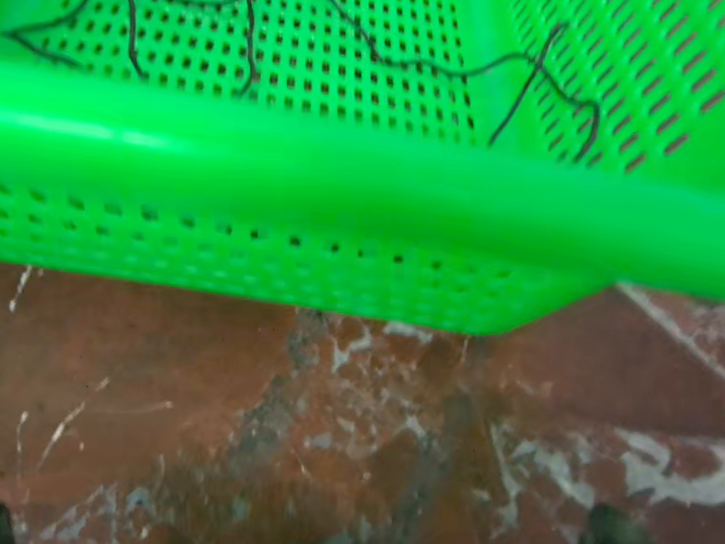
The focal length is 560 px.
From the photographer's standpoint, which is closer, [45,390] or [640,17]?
[45,390]

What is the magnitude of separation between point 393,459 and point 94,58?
0.530ft

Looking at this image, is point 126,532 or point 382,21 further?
point 382,21

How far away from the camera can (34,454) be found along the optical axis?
0.136 metres

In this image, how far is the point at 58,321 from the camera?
0.502 feet

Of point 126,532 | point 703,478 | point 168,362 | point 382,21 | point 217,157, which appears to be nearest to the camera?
point 217,157

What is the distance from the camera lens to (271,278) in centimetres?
13.9

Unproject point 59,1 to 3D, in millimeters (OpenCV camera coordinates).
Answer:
(-120, -100, 200)

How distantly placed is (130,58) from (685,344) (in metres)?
0.209

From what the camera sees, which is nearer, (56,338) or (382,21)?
(56,338)

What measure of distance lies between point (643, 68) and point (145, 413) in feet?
0.562

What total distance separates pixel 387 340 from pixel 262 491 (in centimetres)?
5.4

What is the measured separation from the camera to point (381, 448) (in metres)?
0.159

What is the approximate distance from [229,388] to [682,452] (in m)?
0.129

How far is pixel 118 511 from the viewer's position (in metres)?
0.135

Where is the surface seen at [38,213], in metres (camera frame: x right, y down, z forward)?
(-0.068, -0.011, 0.110)

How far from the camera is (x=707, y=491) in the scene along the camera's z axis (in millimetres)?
175

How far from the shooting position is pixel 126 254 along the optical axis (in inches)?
5.09

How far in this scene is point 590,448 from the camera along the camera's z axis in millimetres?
173

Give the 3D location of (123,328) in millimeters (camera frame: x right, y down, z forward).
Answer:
(-70, 15, 157)

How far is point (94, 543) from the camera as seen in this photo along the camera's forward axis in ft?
0.430

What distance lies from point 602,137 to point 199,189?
0.500 feet

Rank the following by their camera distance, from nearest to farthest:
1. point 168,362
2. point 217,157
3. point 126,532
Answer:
point 217,157
point 126,532
point 168,362
